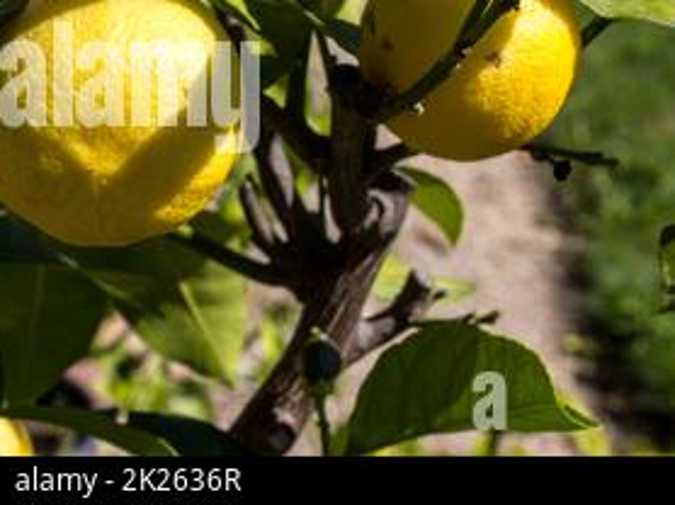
**Say the depth of the yellow lemon at (108,110). Measure in cm. A rough figure will do. Write numbers in words.**
fifty-eight centimetres

**Would a ruler show the yellow lemon at (108,110) as wider than 5 centimetres? Return a boolean.**
true

